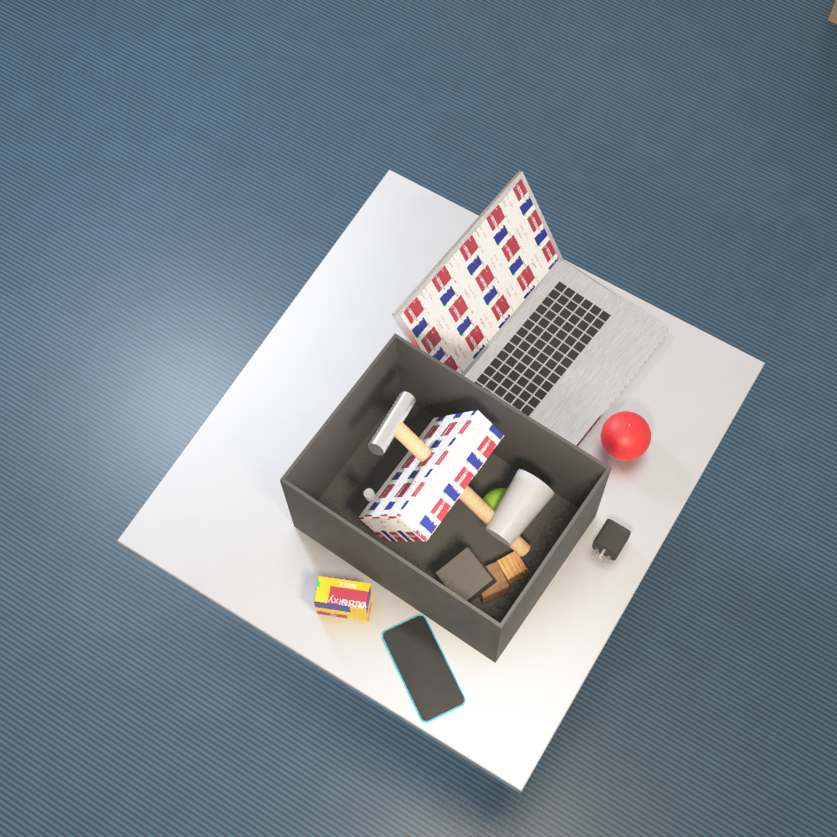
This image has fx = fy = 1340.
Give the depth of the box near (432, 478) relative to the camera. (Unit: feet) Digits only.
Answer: 6.6
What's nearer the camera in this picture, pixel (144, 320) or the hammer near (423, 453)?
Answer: hammer near (423, 453)
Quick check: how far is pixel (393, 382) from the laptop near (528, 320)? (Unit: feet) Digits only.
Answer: 0.9
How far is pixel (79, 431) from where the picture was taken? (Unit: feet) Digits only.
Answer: 10.2
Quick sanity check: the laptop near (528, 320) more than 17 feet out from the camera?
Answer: No.
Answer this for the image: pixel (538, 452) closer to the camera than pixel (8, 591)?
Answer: Yes.
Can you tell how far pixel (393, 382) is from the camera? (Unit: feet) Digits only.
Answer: 7.3
